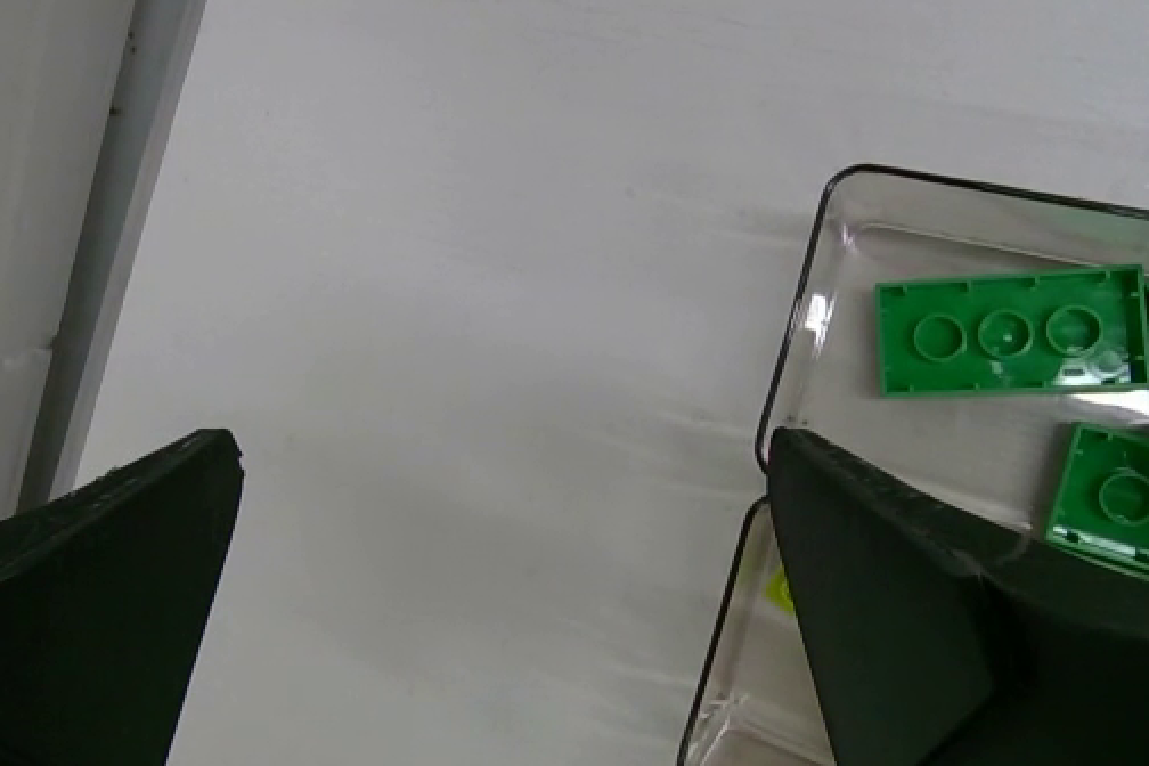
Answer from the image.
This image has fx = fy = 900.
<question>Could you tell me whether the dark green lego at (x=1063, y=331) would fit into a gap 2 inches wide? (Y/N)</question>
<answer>Y.</answer>
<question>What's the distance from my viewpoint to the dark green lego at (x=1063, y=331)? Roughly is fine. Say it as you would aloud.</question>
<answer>Nine inches.</answer>
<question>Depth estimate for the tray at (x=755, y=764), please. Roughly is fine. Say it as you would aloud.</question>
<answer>Ten inches.</answer>
